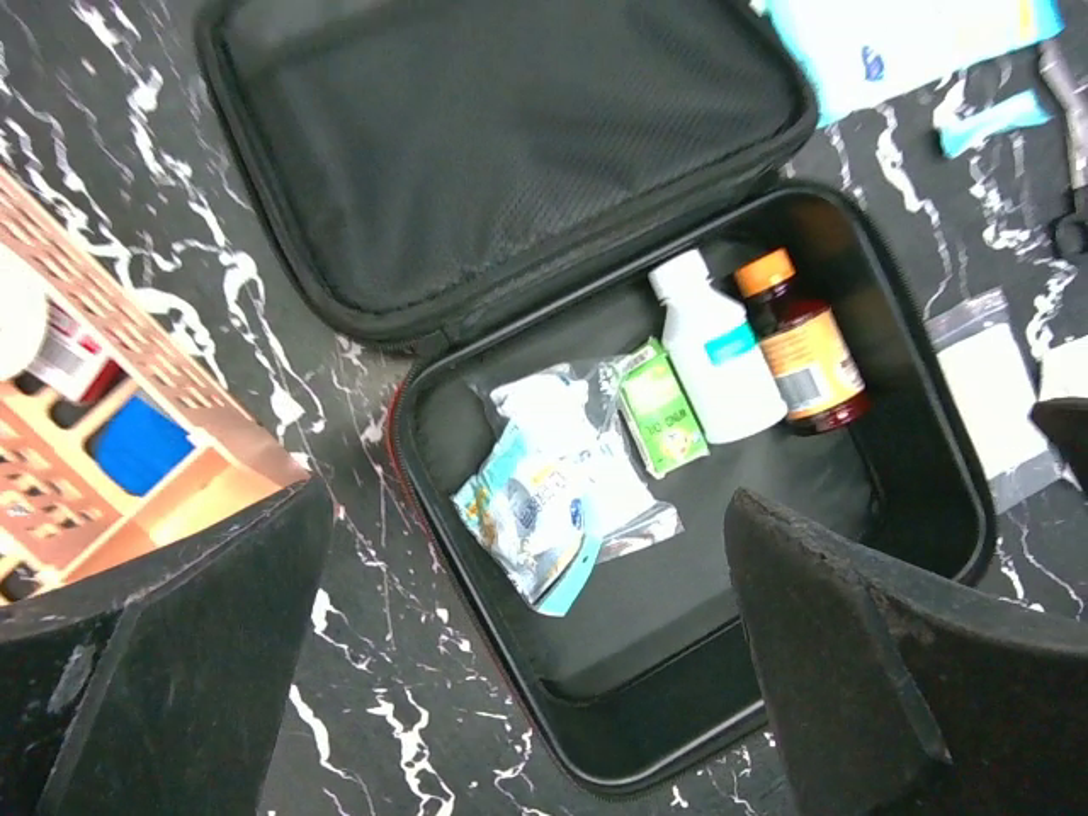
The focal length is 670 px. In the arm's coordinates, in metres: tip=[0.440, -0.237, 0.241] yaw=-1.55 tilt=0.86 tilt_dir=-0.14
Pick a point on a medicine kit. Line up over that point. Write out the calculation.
Medicine kit: pixel (473, 174)
Spot straight below the gripper: (457, 435)
Error right in the picture ~ 0.001 m
Error up in the picture ~ 0.119 m
Picture right, in the arm's axes = (cos(yaw), sin(yaw)) = (cos(-1.55), sin(-1.55)) = (0.021, -1.000)
Picture up, in the arm's axes = (-sin(yaw), cos(yaw)) = (1.000, 0.021)
Move = error right * picture right + error up * picture up = 0.001 * (0.021, -1.000) + 0.119 * (1.000, 0.021) = (0.119, 0.001) m
New position = tip + move = (0.440, -0.237) + (0.119, 0.001) = (0.559, -0.236) m
Length of the move = sqrt(0.119**2 + 0.001**2) = 0.119 m
Lined up to begin with (within 0.02 m)? 0.119 >= 0.02, so no
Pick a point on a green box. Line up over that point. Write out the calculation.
Green box: pixel (658, 415)
Spot straight below the gripper: (457, 435)
Error right in the picture ~ 0.105 m
Error up in the picture ~ 0.012 m
Picture right, in the arm's axes = (cos(yaw), sin(yaw)) = (cos(-1.55), sin(-1.55)) = (0.021, -1.000)
Picture up, in the arm's axes = (-sin(yaw), cos(yaw)) = (1.000, 0.021)
Move = error right * picture right + error up * picture up = 0.105 * (0.021, -1.000) + 0.012 * (1.000, 0.021) = (0.014, -0.105) m
New position = tip + move = (0.440, -0.237) + (0.014, -0.105) = (0.454, -0.342) m
Length of the move = sqrt(0.014**2 + (-0.105)**2) = 0.106 m
Lined up to begin with (within 0.02 m)? 0.106 >= 0.02, so no
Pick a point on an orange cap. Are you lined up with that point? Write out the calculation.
Orange cap: pixel (765, 272)
Spot straight below the gripper: (457, 435)
Error right in the picture ~ 0.162 m
Error up in the picture ~ 0.089 m
Picture right, in the arm's axes = (cos(yaw), sin(yaw)) = (cos(-1.55), sin(-1.55)) = (0.021, -1.000)
Picture up, in the arm's axes = (-sin(yaw), cos(yaw)) = (1.000, 0.021)
Move = error right * picture right + error up * picture up = 0.162 * (0.021, -1.000) + 0.089 * (1.000, 0.021) = (0.092, -0.160) m
New position = tip + move = (0.440, -0.237) + (0.092, -0.160) = (0.532, -0.397) m
Length of the move = sqrt(0.092**2 + (-0.160)**2) = 0.185 m
Lined up (within 0.02 m)? 0.185 >= 0.02, so no
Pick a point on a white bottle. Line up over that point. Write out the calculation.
White bottle: pixel (708, 339)
Spot straight below the gripper: (457, 435)
Error right in the picture ~ 0.125 m
Error up in the picture ~ 0.051 m
Picture right, in the arm's axes = (cos(yaw), sin(yaw)) = (cos(-1.55), sin(-1.55)) = (0.021, -1.000)
Picture up, in the arm's axes = (-sin(yaw), cos(yaw)) = (1.000, 0.021)
Move = error right * picture right + error up * picture up = 0.125 * (0.021, -1.000) + 0.051 * (1.000, 0.021) = (0.054, -0.124) m
New position = tip + move = (0.440, -0.237) + (0.054, -0.124) = (0.494, -0.361) m
Length of the move = sqrt(0.054**2 + (-0.124)**2) = 0.135 m
Lined up to begin with (within 0.02 m)? 0.135 >= 0.02, so no
